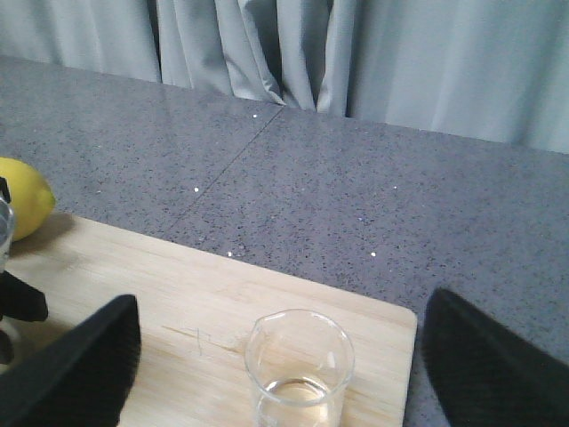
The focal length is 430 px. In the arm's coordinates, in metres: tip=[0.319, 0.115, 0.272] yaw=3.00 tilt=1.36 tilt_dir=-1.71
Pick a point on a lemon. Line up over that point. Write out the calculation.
Lemon: pixel (23, 196)
Spot straight below the gripper: below the picture
Offset right in the picture ≈ -0.185 m
Offset up in the picture ≈ 0.188 m
Picture right, in the arm's axes = (cos(yaw), sin(yaw)) = (cos(3.00), sin(3.00)) = (-0.990, 0.141)
Picture up, in the arm's axes = (-sin(yaw), cos(yaw)) = (-0.141, -0.990)
Move = offset right * picture right + offset up * picture up = -0.185 * (-0.990, 0.141) + 0.188 * (-0.141, -0.990) = (0.157, -0.212) m
New position = tip + move = (0.319, 0.115) + (0.157, -0.212) = (0.476, -0.097) m
Length of the move = sqrt(0.157^2 + (-0.212)^2) = 0.264 m
Lined up to begin with (within 0.02 m)? 0.264 >= 0.02, so no
